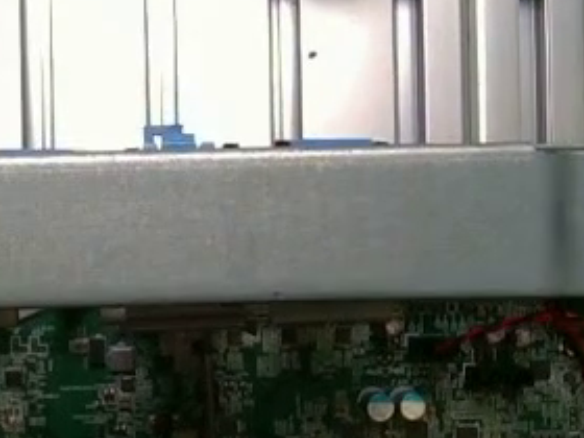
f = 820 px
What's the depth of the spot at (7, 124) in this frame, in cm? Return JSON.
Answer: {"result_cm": 25.0}
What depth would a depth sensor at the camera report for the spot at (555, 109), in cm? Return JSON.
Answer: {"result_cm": 27.9}
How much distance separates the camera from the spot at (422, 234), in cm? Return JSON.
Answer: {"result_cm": 9.2}
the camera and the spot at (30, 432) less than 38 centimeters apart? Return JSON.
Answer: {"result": true}
